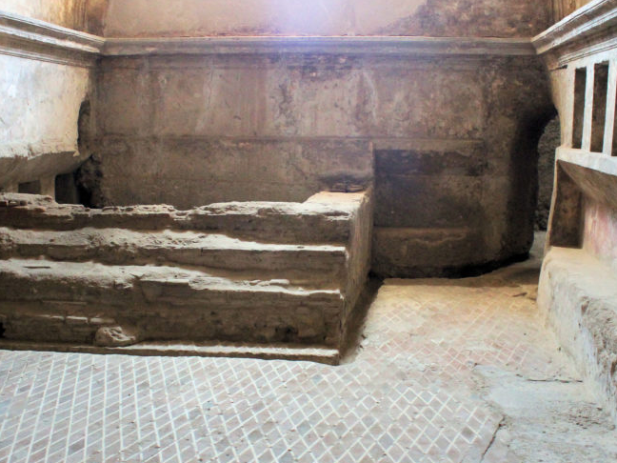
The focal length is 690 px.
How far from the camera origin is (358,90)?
7666 millimetres

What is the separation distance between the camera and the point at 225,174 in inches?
312

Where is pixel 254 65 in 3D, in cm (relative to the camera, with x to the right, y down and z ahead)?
(-60, -186, 774)

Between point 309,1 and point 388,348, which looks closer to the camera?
point 388,348

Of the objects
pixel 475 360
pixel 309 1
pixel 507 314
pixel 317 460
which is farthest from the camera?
pixel 309 1

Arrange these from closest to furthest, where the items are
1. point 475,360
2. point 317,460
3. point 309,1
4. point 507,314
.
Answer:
point 317,460 < point 475,360 < point 507,314 < point 309,1

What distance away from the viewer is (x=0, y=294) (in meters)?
5.35

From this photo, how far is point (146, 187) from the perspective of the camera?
8053 millimetres

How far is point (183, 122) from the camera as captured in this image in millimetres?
7888

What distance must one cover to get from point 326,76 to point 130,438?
5.06 metres

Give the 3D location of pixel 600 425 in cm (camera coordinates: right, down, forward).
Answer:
(165, 110, 389)

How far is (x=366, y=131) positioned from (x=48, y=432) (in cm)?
502

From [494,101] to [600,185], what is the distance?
92.2 inches

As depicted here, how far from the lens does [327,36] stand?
760 cm

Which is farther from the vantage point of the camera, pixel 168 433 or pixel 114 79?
pixel 114 79

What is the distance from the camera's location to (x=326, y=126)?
306 inches

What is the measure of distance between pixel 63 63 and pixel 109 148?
48.1 inches

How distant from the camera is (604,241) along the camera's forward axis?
5819 mm

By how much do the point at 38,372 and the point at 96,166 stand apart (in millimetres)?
3863

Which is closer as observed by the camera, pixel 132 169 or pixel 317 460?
pixel 317 460

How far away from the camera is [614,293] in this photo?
4.86 metres

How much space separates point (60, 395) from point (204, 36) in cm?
481

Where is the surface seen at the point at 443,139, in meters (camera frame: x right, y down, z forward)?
(1.49, -1.01, 7.67)
